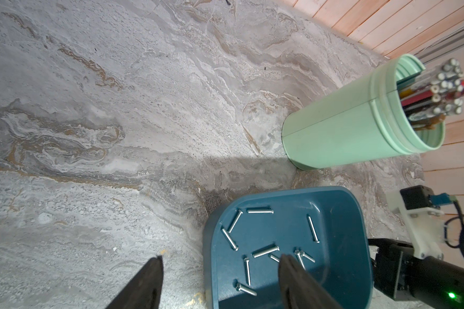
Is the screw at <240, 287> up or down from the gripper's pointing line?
Down.
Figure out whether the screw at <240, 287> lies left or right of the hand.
Right.
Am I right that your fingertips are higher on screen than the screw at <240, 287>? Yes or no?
Yes.
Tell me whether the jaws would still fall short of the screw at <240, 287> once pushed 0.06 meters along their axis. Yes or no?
Yes.
